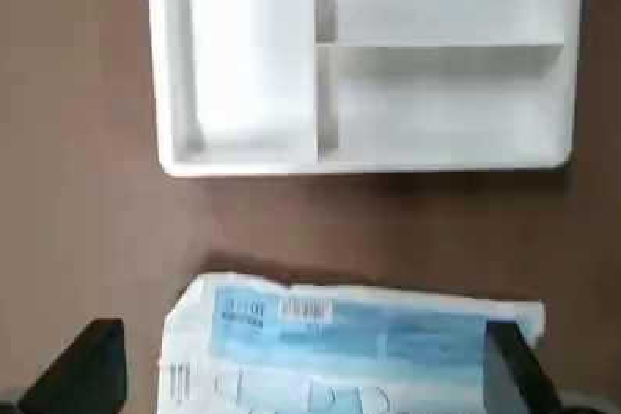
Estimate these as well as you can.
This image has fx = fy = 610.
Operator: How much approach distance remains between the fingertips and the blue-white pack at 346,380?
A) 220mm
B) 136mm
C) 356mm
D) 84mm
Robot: A
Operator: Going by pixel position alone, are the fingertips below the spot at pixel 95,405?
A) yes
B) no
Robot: B
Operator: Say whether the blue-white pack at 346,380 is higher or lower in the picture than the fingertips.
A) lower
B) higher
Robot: A
